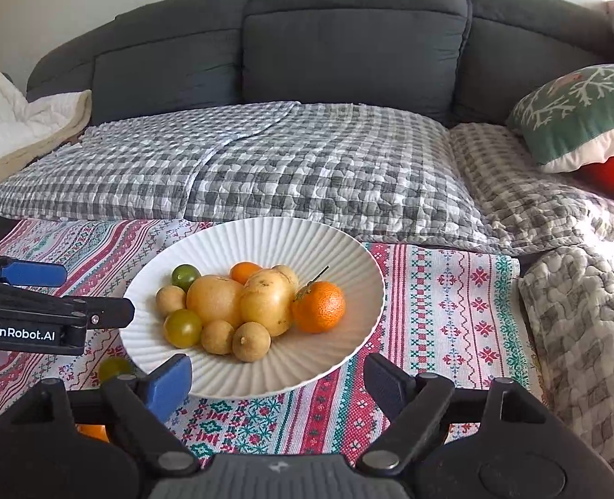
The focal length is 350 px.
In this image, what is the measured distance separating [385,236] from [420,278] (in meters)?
0.061

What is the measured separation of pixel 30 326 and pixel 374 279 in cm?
23.0

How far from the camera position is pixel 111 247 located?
1.307 ft

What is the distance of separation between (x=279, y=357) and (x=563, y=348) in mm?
229

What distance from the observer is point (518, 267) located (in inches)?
11.20

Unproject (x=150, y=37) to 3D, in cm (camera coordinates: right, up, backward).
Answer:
(-48.4, 70.5, -89.3)

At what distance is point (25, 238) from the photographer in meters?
0.453

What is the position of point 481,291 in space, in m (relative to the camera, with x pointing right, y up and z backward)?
(0.162, -0.035, -0.291)

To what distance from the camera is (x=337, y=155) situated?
44.4 cm

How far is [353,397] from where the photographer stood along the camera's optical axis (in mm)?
215

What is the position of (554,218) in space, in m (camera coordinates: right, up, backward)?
(0.256, 0.037, -0.291)

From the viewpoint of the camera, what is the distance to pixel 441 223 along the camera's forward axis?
335 mm

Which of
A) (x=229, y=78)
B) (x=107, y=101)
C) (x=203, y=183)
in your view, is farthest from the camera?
(x=107, y=101)

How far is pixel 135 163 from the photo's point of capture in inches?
18.98

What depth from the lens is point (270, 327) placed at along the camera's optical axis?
0.241m

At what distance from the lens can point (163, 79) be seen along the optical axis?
89.1 centimetres

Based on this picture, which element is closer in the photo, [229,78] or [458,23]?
[458,23]

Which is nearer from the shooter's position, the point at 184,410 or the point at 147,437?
the point at 147,437

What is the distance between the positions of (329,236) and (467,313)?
143 mm

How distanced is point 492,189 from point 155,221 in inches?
17.58

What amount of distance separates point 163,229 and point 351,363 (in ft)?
0.917

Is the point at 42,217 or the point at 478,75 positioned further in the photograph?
the point at 478,75

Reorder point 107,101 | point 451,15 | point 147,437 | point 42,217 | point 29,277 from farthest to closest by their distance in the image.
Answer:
point 107,101 > point 451,15 > point 42,217 > point 29,277 > point 147,437
